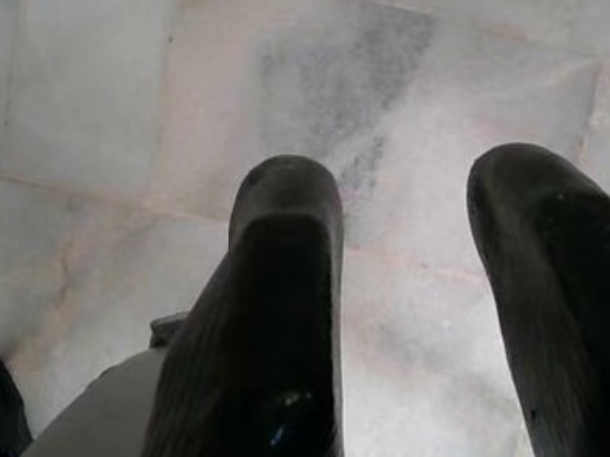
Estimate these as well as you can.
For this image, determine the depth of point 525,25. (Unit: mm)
642 millimetres.
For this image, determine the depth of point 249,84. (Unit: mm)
636 millimetres.
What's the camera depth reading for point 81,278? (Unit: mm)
650 millimetres.
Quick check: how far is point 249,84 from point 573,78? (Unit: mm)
323 millimetres.
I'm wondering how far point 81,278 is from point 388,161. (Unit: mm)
316 millimetres.
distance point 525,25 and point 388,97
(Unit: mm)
156 millimetres.
